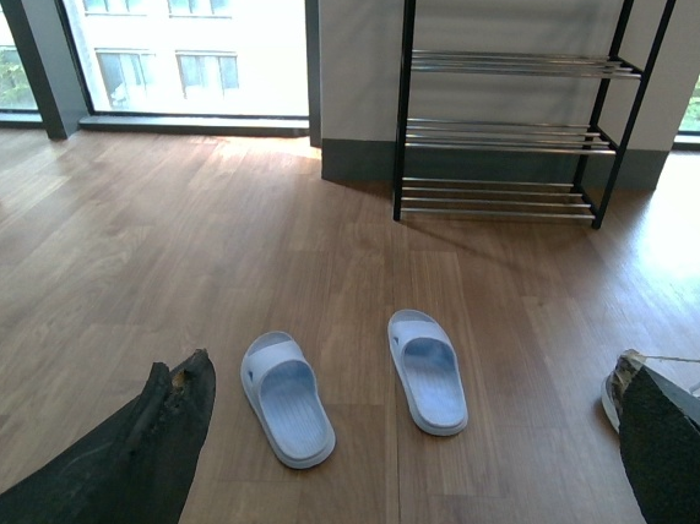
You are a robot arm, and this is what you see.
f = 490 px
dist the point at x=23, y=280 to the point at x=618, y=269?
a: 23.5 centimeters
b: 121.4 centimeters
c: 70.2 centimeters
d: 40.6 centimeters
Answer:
b: 121.4 centimeters
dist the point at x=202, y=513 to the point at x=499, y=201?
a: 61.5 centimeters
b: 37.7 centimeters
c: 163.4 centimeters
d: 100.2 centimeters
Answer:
d: 100.2 centimeters
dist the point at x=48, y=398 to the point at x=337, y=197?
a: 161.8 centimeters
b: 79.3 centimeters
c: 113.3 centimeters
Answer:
b: 79.3 centimeters
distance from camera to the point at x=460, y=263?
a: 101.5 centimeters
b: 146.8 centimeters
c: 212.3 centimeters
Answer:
a: 101.5 centimeters
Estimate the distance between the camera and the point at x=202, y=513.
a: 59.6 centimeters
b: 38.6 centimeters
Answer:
a: 59.6 centimeters
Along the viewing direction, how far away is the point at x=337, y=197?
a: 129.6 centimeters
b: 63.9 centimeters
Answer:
a: 129.6 centimeters
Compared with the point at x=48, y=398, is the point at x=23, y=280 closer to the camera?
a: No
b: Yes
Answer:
a: No
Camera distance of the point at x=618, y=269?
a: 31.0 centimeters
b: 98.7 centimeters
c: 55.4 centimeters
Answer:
b: 98.7 centimeters
